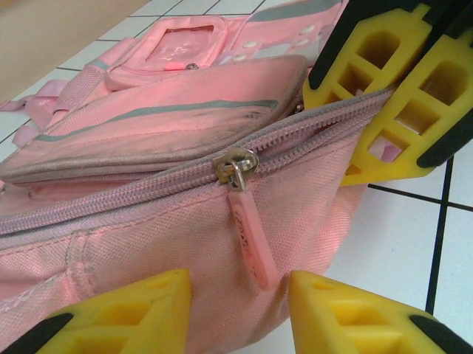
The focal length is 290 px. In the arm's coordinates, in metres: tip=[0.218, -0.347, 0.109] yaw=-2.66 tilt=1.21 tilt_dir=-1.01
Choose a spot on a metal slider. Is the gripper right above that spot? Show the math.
Metal slider: at (236, 166)
Spot straight below the gripper: (239, 284)
Gap right in the image ≈ 0.006 m
Gap up in the image ≈ 0.020 m
Image right, in the arm's axes = (cos(yaw), sin(yaw)) = (cos(-2.66), sin(-2.66)) = (-0.886, -0.463)
Image up, in the arm's axes = (-sin(yaw), cos(yaw)) = (0.463, -0.886)
Move = gap right × image right + gap up × image up = 0.006 × (-0.886, -0.463) + 0.020 × (0.463, -0.886) = (0.004, -0.020) m
Goal = tip + move = (0.218, -0.347) + (0.004, -0.020) = (0.222, -0.367) m
Distance to move = √(0.004² + (-0.020)²) = 0.02040 m
Lined up (within 0.02 m)? 0.02040 ≥ 0.02, so no
